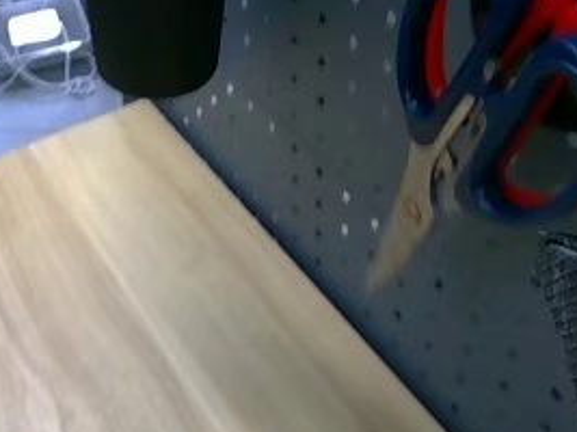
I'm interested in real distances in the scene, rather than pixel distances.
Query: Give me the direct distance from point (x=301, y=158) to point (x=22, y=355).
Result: Around 200 millimetres
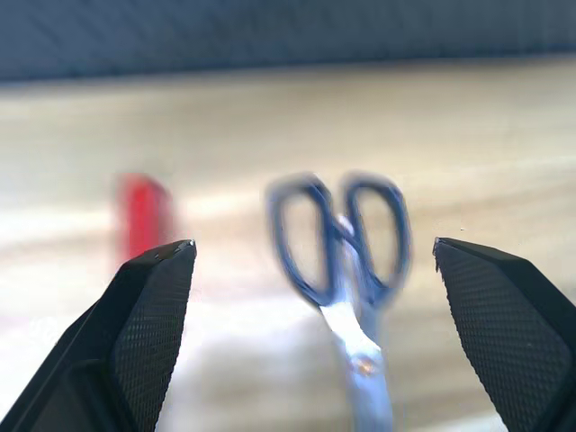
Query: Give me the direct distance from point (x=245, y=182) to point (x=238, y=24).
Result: Around 99 millimetres
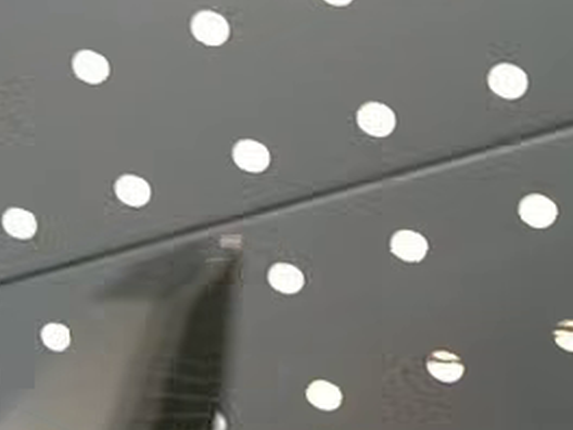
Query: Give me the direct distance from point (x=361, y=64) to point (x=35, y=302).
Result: Around 82 millimetres
